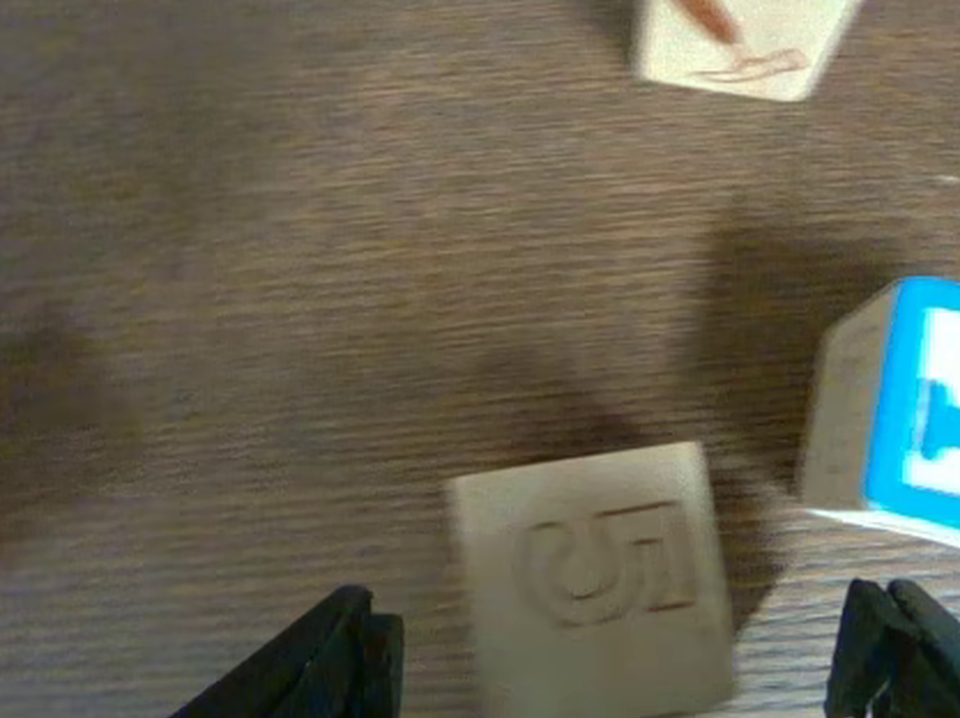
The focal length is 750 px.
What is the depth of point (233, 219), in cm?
13.1
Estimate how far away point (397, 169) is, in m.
0.132
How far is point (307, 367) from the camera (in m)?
0.125
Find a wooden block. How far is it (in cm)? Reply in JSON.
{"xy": [588, 532], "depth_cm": 9.0}
